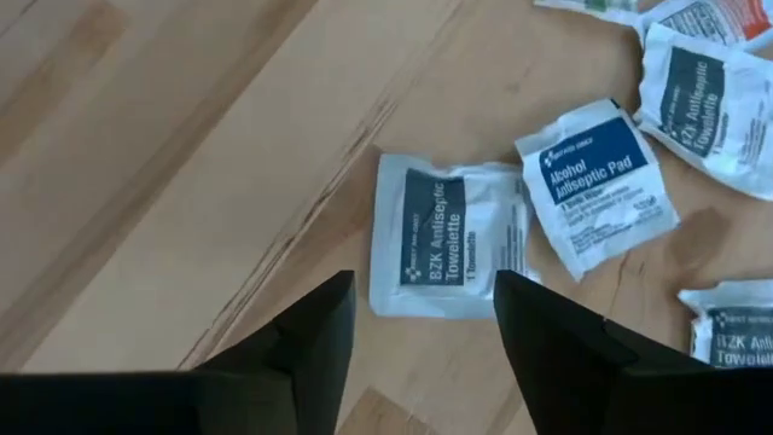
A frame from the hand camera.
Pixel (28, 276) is 0.0 inches above the table.
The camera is 4.9 inches above the table.
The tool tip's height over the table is 0.6 inches.
